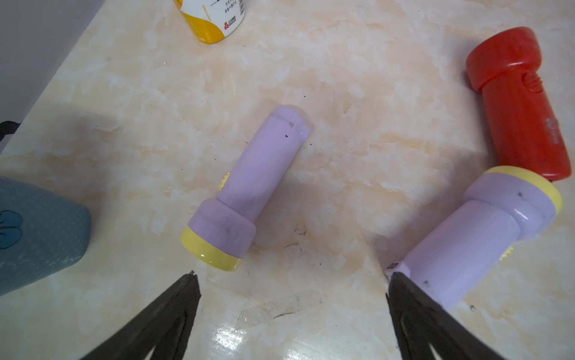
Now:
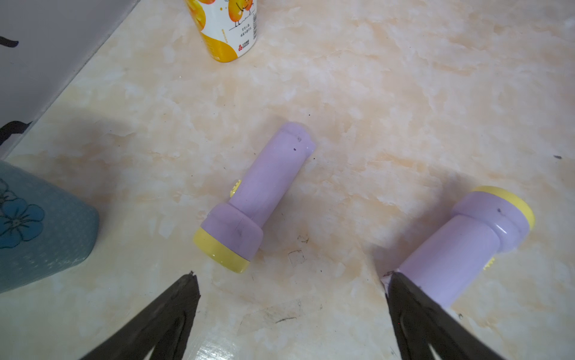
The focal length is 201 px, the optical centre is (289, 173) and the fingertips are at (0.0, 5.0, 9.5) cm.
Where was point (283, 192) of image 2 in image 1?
[276, 183]
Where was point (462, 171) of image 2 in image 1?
[477, 150]
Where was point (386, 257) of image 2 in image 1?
[391, 247]
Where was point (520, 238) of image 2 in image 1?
[544, 224]
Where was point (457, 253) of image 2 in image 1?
[469, 243]
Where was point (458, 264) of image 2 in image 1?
[470, 256]
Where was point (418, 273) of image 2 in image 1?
[424, 267]
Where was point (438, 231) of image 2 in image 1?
[448, 219]
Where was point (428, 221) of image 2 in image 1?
[437, 207]
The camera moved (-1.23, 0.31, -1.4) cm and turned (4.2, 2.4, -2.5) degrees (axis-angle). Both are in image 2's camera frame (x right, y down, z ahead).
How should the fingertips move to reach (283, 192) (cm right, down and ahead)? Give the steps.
In image 1: (276, 183)
Lens distortion: small
Corrected for the turn = (276, 183) rotated by (-4.2, -2.4, 2.5) degrees = (267, 197)
Shift in x = 267 − 283 = -16 px
Pixels from centre = 267 − 289 = -22 px
Depth = (focal length × move right − pixels from centre × move ahead) ÷ shift = (201 × (-1.23) − (-22) × (-1.4)) ÷ (-16) = (-247.23 − 30.8) ÷ (-16) = -278.03 ÷ (-16) = 17.4 cm
Right of the camera = (x − centre x) × depth ÷ focal length = (283 − 289) × 17.4 ÷ 201 = -0.5 cm
Down from the camera = (y − centre y) × depth ÷ focal length = (192 − 173) × 17.4 ÷ 201 = 1.6 cm
Offset = (right, down, depth) − fingertips = (-0.5, 1.6, 17.4) − (0.0, 5.0, 9.5) = (-0.5, -3.4, 7.9) cm
Would closing now pinch that exact spot? no
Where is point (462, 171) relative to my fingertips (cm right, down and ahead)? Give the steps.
In image 1: (477, 150)
Lens distortion: small
Corrected for the turn = (477, 150) rotated by (-4.2, -2.4, 2.5) degrees = (462, 173)
Shift in y = 173 − 171 = 2 px, too small to triangulate
Estimated depth ≈ 20.6 cm
Right of the camera = (x − centre x) × depth ÷ focal length = (462 − 289) × 20.6 ÷ 201 = 17.7 cm
Down from the camera = (y − centre y) × depth ÷ focal length = (171 − 173) × 20.6 ÷ 201 = -0.2 cm
Offset = (right, down, depth) − fingertips = (17.7, -0.2, 20.6) − (0.0, 5.0, 9.5) = (17.7, -5.2, 11.1) cm
Would closing now pinch that exact spot? no
